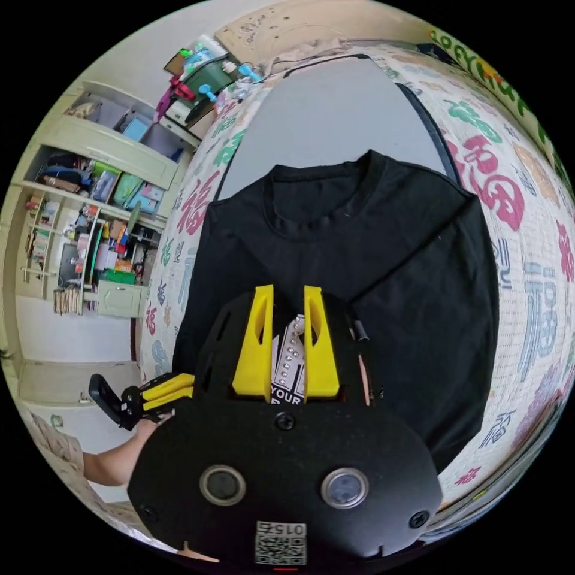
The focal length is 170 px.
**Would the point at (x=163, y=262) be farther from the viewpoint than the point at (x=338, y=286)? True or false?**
True.

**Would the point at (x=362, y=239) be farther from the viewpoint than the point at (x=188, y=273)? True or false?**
False.

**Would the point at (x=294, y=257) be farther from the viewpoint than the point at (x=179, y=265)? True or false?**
False.

